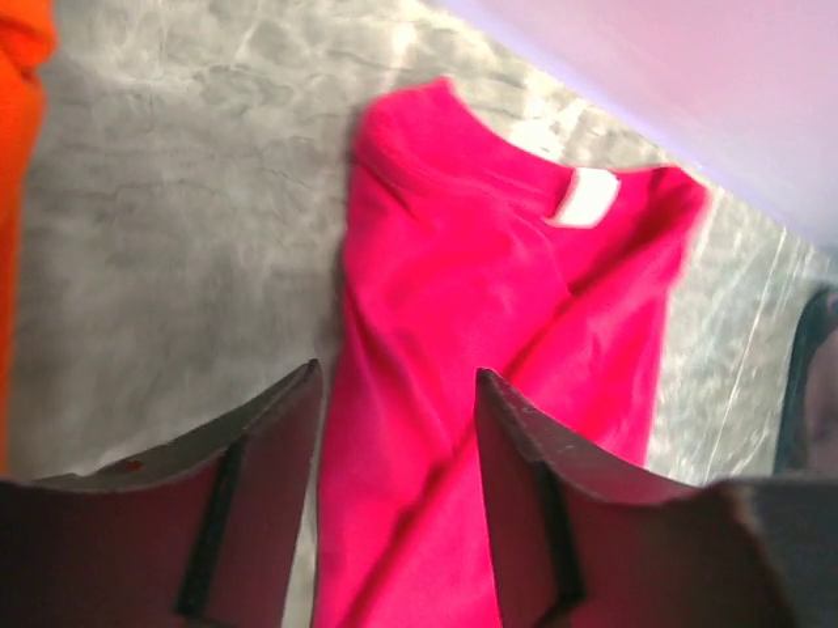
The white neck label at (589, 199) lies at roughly 23.7 cm from the camera.
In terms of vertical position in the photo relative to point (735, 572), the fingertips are further up.
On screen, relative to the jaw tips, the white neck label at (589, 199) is higher.
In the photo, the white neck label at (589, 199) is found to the right of the gripper.
